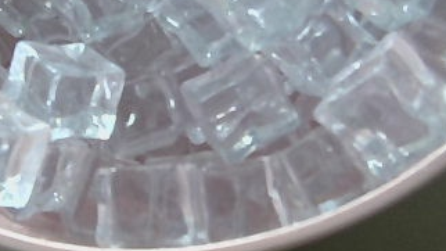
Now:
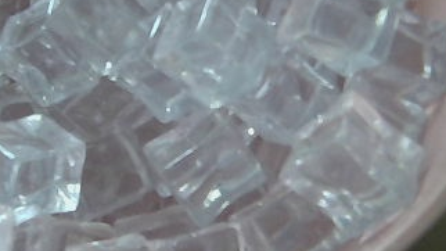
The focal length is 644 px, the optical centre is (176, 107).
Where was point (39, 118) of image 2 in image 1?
[82, 46]
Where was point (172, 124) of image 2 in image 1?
[212, 67]
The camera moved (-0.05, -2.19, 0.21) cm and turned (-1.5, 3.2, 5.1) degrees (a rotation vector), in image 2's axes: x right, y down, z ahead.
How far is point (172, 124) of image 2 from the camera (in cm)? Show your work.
Same point in image 1: (212, 67)
Lens distortion: small
Corrected for the turn = (212, 67) rotated by (1.5, -3.2, -5.1) degrees = (172, 49)
Disparity in y = 49 - 124 = -75 px
Pixels from centre = 49 - 107 = -58 px
Depth = (focal length * move down - pixels from centre * move ahead) / disparity = (644 * (-2.19) - (-58) * 0.21) / (-75) = (-1410.36 - (-12.18)) / (-75) = -1398.18 / (-75) = 18.6 cm
